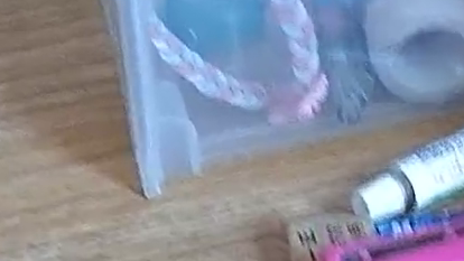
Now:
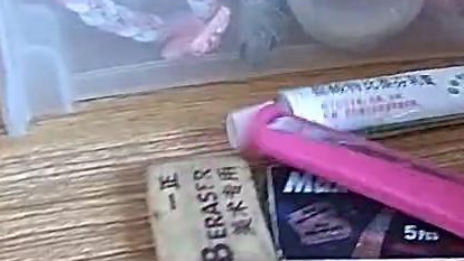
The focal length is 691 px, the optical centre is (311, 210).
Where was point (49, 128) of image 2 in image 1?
[182, 188]
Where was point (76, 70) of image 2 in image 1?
[201, 136]
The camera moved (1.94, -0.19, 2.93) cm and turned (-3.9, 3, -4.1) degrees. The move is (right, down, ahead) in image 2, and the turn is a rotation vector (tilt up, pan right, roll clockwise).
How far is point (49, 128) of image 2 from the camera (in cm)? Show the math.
Match in image 1: (182, 188)
Lens distortion: too large to triangulate
Estimated depth: about 16.7 cm
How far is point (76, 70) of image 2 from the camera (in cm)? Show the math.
Match in image 1: (201, 136)
Lens distortion: too large to triangulate
Estimated depth: about 16.0 cm
